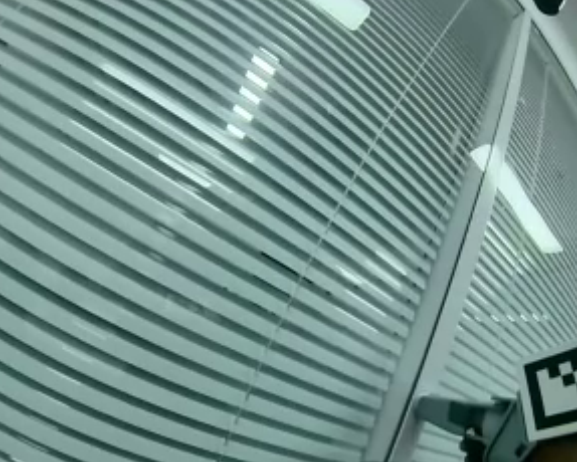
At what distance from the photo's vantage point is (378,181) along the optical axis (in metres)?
0.361

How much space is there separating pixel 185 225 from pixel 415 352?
26.9 centimetres

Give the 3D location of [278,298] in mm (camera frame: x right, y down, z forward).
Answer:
(-11, 62, 286)

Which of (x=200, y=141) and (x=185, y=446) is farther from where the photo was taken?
(x=200, y=141)

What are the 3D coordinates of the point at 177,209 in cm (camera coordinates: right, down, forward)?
(-9.5, -2.0, 27.8)

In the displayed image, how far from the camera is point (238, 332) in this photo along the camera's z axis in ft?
0.868

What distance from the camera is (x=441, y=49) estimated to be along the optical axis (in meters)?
0.483

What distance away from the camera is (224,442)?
229 mm

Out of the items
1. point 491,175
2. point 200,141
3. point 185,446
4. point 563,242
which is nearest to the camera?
point 185,446

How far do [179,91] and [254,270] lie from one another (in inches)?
7.30

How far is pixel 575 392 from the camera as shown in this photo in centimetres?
11.4

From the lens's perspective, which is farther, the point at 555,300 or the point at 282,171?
the point at 555,300

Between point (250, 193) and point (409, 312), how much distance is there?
0.218 metres

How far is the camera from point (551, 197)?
55.1cm

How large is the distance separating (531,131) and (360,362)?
0.681m

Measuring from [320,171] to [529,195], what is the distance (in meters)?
0.473

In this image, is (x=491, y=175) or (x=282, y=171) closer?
(x=282, y=171)

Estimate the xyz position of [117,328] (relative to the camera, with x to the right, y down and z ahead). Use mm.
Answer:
(-140, 69, 236)

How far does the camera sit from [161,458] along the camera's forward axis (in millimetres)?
209

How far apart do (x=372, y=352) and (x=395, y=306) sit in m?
0.061

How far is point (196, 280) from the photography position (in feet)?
0.875

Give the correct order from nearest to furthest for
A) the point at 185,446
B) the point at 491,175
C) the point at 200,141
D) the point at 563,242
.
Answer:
the point at 185,446, the point at 200,141, the point at 491,175, the point at 563,242

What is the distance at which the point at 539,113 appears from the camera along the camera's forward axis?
626mm
